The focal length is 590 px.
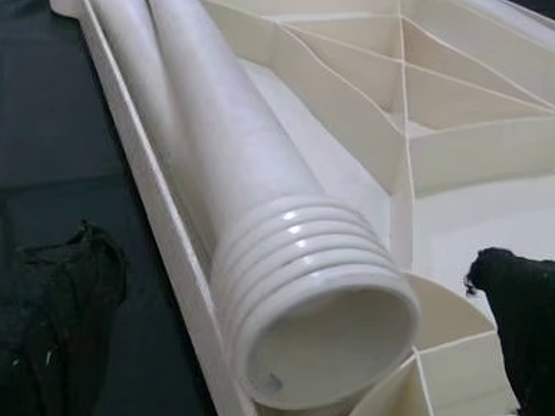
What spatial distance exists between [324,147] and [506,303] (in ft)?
0.731

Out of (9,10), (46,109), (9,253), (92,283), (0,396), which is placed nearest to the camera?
(0,396)

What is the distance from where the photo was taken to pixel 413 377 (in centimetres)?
14.8

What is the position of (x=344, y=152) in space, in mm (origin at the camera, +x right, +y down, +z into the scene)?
(36, -29, 311)

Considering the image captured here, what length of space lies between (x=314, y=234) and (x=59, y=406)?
7.4cm

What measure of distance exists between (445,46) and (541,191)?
151mm

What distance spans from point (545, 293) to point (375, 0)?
45.6 cm

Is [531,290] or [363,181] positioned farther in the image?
[363,181]

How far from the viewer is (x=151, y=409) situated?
176mm

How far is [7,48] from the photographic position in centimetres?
39.1

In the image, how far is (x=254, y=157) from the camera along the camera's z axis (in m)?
0.174

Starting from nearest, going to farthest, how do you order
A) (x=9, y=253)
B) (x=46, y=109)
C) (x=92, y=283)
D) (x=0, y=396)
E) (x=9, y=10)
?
1. (x=0, y=396)
2. (x=92, y=283)
3. (x=9, y=253)
4. (x=46, y=109)
5. (x=9, y=10)

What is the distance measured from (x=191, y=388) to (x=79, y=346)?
11.0cm

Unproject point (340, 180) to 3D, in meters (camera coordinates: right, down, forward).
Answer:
(0.031, -0.014, 0.285)

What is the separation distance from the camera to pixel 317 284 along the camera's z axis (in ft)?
0.395

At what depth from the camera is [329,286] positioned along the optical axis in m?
0.120

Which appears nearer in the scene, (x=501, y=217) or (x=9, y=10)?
(x=501, y=217)

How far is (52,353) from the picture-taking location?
0.235 ft

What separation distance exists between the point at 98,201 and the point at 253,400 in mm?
147

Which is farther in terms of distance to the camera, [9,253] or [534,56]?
[534,56]

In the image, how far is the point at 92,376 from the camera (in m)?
0.084

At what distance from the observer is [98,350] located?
0.288ft

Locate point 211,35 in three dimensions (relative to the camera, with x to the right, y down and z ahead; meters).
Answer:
(-0.029, -0.078, 0.264)
